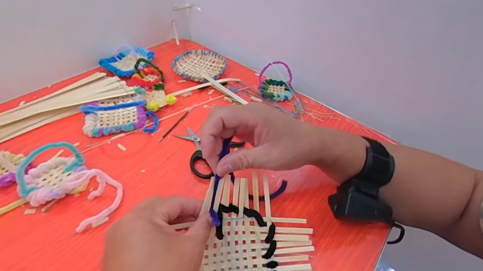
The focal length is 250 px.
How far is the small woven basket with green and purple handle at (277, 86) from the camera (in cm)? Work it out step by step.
Endpoints: (276, 60), (276, 101)
True size ~ 7.9 cm
Size in the image = 101 - 60 = 41 px
Distance from the camera = focal length * true size / size in the image = 250 * 7.9 / 41 = 48.2 cm
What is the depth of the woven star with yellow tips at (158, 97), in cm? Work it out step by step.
Endpoints: (134, 88), (176, 101)
True size ~ 7.8 cm
Size in the image = sqrt((176 - 134)**2 + (101 - 88)**2) = 44 px
Distance from the camera = focal length * true size / size in the image = 250 * 7.8 / 44 = 44.3 cm
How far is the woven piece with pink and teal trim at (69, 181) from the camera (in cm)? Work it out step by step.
Endpoints: (27, 156), (107, 220)
True size ~ 12.4 cm
Size in the image = sqrt((107 - 27)**2 + (220 - 156)**2) = 102 px
Distance from the camera = focal length * true size / size in the image = 250 * 12.4 / 102 = 30.4 cm
